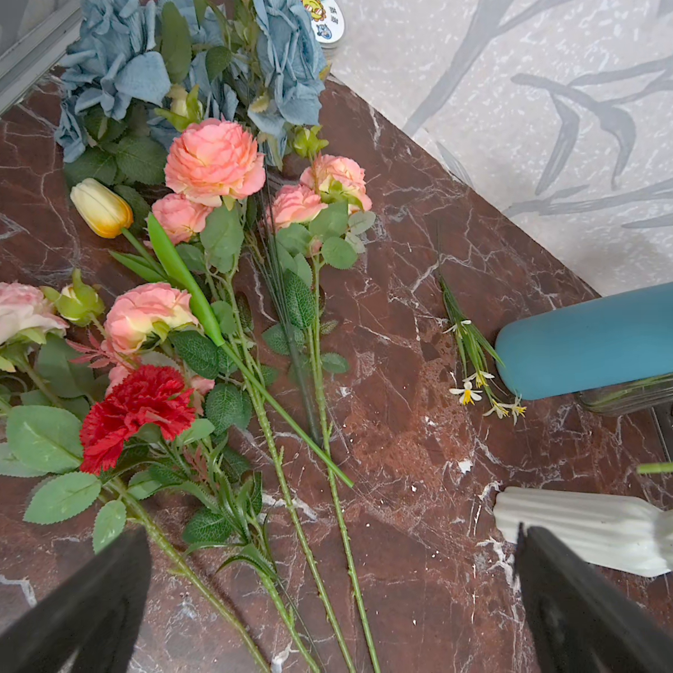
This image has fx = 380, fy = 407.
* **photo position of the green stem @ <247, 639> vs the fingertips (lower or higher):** lower
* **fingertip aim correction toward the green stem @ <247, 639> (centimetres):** left 7 / down 24
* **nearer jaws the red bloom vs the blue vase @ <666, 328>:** red bloom
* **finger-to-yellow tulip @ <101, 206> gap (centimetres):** 30
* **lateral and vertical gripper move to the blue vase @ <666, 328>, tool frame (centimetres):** right 30 / down 6
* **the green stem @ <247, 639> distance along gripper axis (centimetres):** 10
